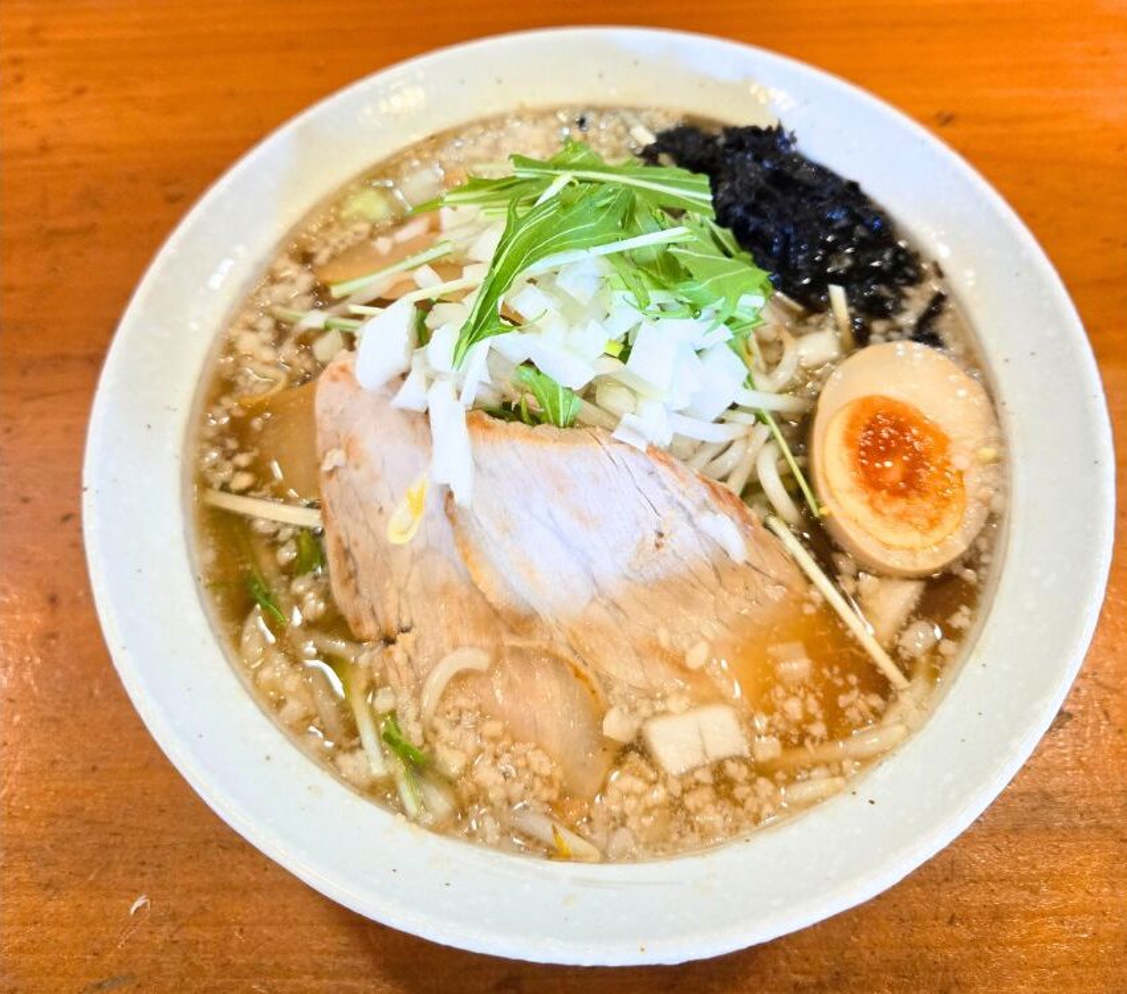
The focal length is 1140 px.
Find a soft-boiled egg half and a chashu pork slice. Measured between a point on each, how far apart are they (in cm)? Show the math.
Soft-boiled egg half: at (904, 459), depth ≈ 26.8 cm
Chashu pork slice: at (435, 582), depth ≈ 26.1 cm
Difference across the image ≈ 11.3 cm
Depth difference = 26.8 − 26.1 = 0.7 cm
Distance = √(difference across the image² + depth difference²) = √(11.3² + 0.7²) = 11.3 cm
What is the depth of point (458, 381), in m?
0.25
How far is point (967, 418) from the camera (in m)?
0.27
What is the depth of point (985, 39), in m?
0.36
